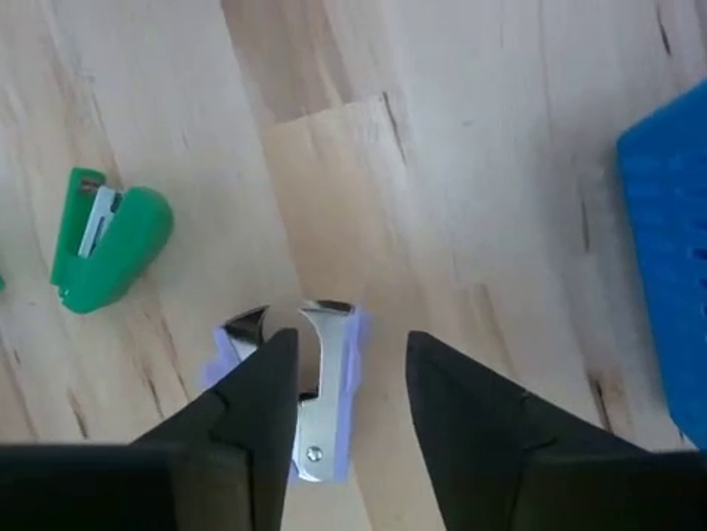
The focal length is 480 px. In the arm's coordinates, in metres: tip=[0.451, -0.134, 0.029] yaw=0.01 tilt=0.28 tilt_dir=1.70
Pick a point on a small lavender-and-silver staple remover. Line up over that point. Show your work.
Small lavender-and-silver staple remover: pixel (315, 387)
Spot straight below the gripper: (349, 325)
Gap right in the picture ≈ -0.009 m
Gap up in the picture ≈ -0.020 m
Picture right, in the arm's axes = (cos(yaw), sin(yaw)) = (cos(0.01), sin(0.01)) = (1.000, 0.010)
Picture up, in the arm's axes = (-sin(yaw), cos(yaw)) = (-0.010, 1.000)
Move = gap right × picture right + gap up × picture up = -0.009 × (1.000, 0.010) + (-0.020) × (-0.010, 1.000) = (-0.009, -0.020) m
Goal = tip + move = (0.451, -0.134) + (-0.009, -0.020) = (0.442, -0.154) m
Length of the move = √((-0.009)² + (-0.020)²) = 0.022 m
Lined up before the move (within 0.02 m)? 0.022 ≥ 0.02, so no
